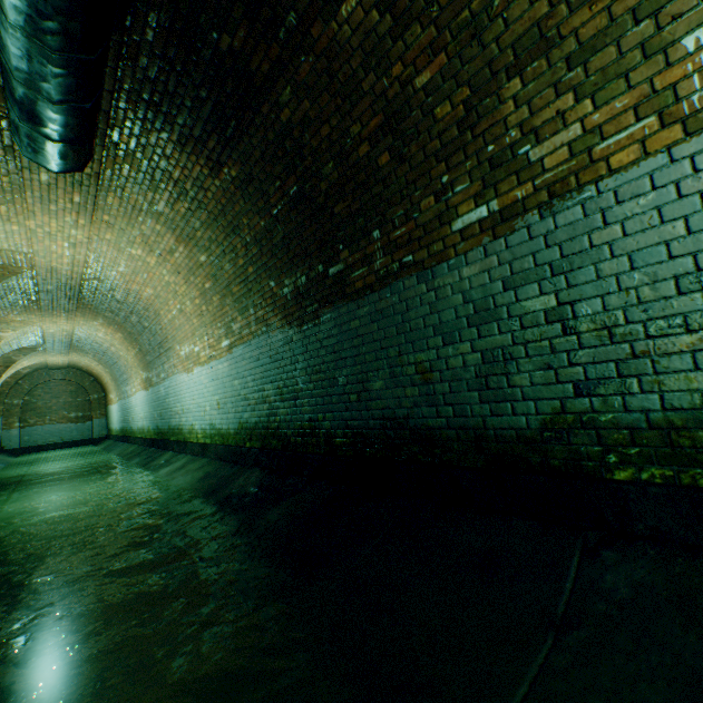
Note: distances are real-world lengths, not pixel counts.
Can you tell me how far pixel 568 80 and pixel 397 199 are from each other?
1376 mm

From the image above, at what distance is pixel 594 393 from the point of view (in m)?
2.03

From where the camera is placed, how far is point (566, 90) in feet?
6.76

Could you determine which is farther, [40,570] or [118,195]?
[118,195]

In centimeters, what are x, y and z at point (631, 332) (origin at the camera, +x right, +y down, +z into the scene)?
(149, -10, 189)

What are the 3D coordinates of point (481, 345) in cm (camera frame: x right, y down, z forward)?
(94, -4, 256)

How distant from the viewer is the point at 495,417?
8.18ft

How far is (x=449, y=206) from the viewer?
2.72 m

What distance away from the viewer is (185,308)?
7.59 metres

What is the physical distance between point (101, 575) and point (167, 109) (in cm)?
476

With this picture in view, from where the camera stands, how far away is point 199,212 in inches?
208

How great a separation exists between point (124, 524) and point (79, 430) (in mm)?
21231

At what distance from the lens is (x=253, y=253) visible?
16.6 feet

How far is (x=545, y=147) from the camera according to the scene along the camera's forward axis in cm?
218

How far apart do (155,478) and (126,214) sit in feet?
15.9

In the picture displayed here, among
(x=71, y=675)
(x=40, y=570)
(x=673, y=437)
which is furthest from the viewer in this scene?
(x=40, y=570)

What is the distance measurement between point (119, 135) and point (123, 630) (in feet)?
16.8

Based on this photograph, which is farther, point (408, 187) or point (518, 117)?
point (408, 187)

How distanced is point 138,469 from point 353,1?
30.7 feet

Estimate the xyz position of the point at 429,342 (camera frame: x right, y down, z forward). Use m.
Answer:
(0.64, -0.07, 2.92)

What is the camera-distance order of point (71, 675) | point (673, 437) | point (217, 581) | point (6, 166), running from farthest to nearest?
point (6, 166)
point (217, 581)
point (71, 675)
point (673, 437)

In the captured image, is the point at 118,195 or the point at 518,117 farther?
the point at 118,195

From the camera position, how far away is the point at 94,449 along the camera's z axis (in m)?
17.4
